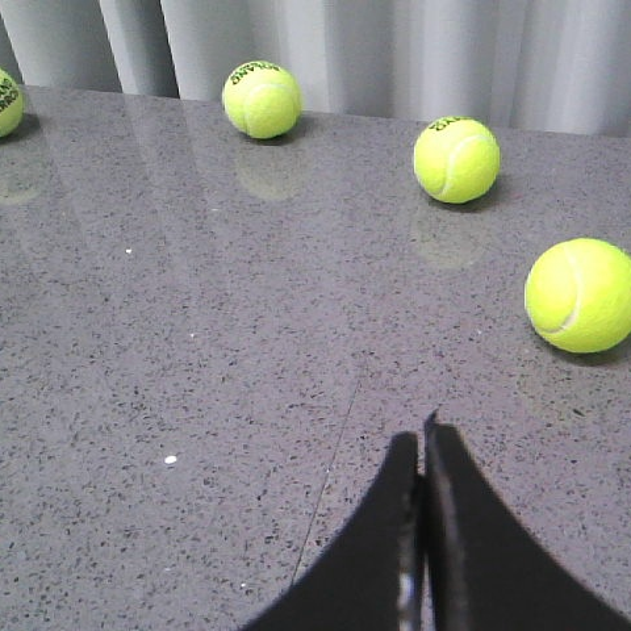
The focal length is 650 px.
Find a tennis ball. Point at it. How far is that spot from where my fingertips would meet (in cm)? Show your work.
Where the fingertips would meet: pixel (430, 477), depth ≈ 11.7 cm
Tennis ball: pixel (585, 295), depth ≈ 35.3 cm
Ahead = object depth − fingertip depth = 35.3 − 11.7 = 23.6 cm
Right of the fingertips ≈ 9.1 cm
Down from the fingertips ≈ -3.5 cm
Straight-line distance = √(ahead² + right² + down²) = √(23.6² + 9.1² + (-3.5)²) = 25.5 cm
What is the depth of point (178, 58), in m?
0.653
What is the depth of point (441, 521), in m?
0.086
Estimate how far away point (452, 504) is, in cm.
8.6
